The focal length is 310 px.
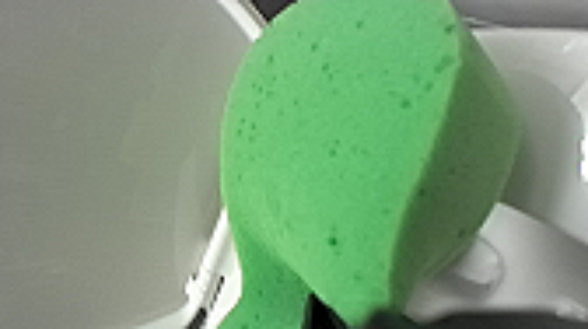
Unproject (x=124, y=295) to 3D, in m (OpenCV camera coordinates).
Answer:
(-0.140, 0.112, 0.264)

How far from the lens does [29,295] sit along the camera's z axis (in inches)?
8.94

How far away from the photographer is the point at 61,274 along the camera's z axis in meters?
0.23

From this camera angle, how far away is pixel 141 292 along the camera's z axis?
270mm

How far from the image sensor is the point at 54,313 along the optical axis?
23.9cm

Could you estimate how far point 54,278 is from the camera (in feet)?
0.76

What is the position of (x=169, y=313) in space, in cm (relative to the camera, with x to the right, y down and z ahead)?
(-11.2, 14.1, 29.3)

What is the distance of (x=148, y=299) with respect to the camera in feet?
0.91

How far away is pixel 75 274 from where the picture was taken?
0.24 meters

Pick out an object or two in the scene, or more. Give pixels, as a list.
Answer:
- sponge (351, 159)

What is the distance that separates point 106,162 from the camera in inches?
8.72
